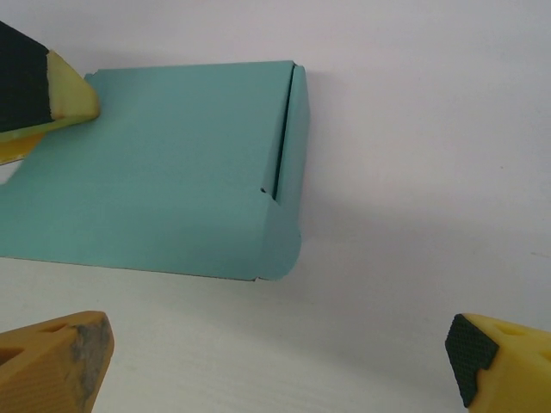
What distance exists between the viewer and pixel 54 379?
73 mm

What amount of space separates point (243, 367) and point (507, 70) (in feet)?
0.834

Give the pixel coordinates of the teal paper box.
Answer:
(163, 163)

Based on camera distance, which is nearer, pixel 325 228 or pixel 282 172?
pixel 282 172

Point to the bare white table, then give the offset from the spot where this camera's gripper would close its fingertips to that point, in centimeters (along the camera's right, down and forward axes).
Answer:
[421, 172], offset (8.8, -5.6, 11.3)

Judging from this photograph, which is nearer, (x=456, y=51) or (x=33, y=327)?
(x=33, y=327)

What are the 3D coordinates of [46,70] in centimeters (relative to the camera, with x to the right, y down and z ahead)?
(-11.4, -6.7, 16.5)

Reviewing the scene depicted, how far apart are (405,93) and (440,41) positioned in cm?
5.5

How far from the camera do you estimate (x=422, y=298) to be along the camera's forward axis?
178 millimetres

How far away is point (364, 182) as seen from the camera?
0.692 ft

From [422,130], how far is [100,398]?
0.824 ft

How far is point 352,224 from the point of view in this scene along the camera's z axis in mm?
201

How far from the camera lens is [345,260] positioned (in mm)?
193

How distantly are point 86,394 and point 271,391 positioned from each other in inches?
4.32

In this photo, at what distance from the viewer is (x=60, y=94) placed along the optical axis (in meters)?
0.169

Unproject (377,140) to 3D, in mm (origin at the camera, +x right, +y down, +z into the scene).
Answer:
(66, -43, 221)

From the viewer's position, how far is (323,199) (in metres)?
0.211

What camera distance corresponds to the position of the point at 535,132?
204 mm

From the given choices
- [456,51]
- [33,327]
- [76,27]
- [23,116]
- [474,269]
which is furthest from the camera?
[76,27]
